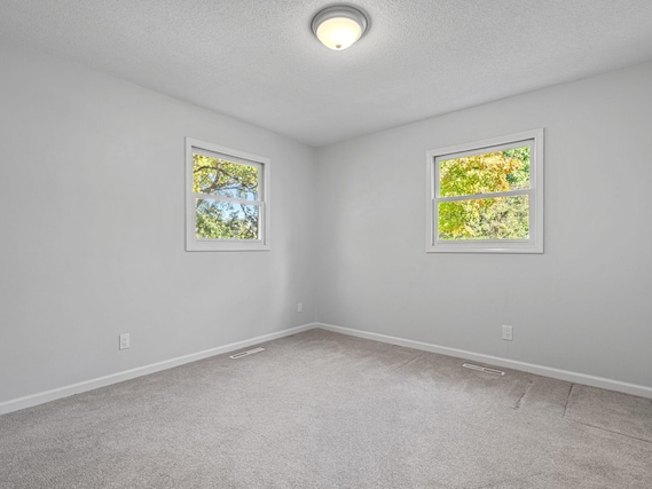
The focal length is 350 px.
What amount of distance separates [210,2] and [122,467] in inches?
101

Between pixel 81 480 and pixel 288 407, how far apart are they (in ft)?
3.92

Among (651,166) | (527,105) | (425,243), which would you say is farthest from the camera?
(425,243)

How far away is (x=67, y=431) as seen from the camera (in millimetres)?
2054

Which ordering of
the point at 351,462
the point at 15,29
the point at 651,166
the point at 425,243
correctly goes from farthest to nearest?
the point at 425,243
the point at 651,166
the point at 15,29
the point at 351,462

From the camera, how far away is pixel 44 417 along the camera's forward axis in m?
2.21

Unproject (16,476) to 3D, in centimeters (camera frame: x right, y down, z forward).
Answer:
(-148, 111, 164)

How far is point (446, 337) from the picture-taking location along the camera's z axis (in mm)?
3668

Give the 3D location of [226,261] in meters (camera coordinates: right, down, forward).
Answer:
(-1.07, 0.18, 3.70)

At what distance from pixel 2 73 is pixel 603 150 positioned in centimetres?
442

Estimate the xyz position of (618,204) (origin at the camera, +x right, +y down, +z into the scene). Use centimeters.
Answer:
(226, -31, 277)

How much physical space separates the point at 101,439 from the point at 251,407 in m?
0.89

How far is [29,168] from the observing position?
2.39 metres

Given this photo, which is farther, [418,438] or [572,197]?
[572,197]

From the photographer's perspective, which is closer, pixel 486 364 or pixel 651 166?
pixel 651 166

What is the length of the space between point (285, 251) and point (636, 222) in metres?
3.33

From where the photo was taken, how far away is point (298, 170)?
4.59 meters

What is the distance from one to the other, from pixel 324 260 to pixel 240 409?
8.51 ft

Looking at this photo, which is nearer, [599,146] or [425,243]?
[599,146]

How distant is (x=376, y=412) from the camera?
7.72ft

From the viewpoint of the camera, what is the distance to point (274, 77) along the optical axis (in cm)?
288

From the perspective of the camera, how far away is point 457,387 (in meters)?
2.79

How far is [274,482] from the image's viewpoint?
1.64 meters
